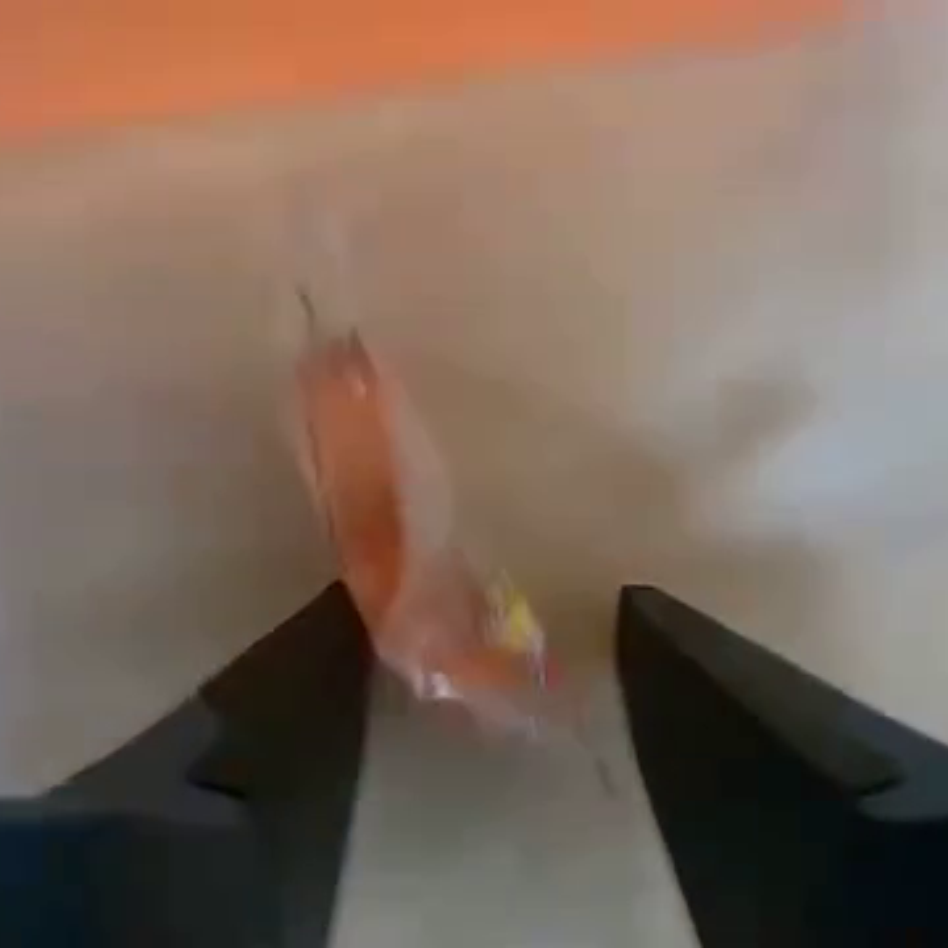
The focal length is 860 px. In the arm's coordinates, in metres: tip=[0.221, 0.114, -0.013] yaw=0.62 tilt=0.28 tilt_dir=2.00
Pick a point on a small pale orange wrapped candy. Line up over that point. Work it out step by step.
Small pale orange wrapped candy: at (401, 556)
Going straight down, the gripper lands at: (506, 630)
Gap right in the image: about -0.014 m
Gap up in the image: about 0.010 m
Image right, in the arm's axes = (cos(yaw), sin(yaw)) = (cos(0.62), sin(0.62)) = (0.814, 0.581)
Image up, in the arm's axes = (-sin(yaw), cos(yaw)) = (-0.581, 0.814)
Move = gap right * image right + gap up * image up = -0.014 * (0.814, 0.581) + 0.010 * (-0.581, 0.814) = (-0.017, 0.000) m
Target = tip + move = (0.221, 0.114) + (-0.017, 0.000) = (0.204, 0.114) m
Distance to move = sqrt((-0.017)^2 + 0.000^2) = 0.017 m
Lined up to begin with (within 0.02 m)? 0.017 < 0.02, so yes
